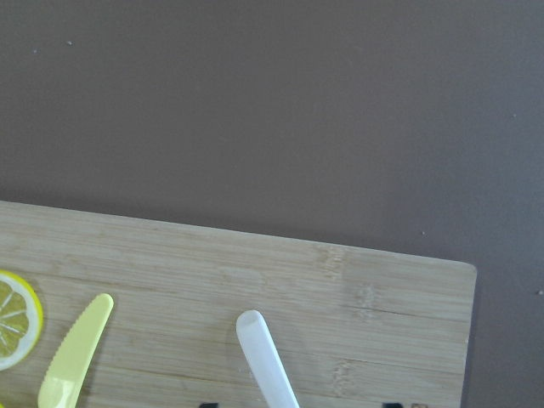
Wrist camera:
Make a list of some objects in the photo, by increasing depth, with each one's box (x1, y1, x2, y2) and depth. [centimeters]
yellow plastic knife: [37, 293, 114, 408], 21.9 cm
yellow lemon slice: [0, 269, 42, 371], 22.1 cm
wooden cutting board: [0, 201, 475, 408], 22.9 cm

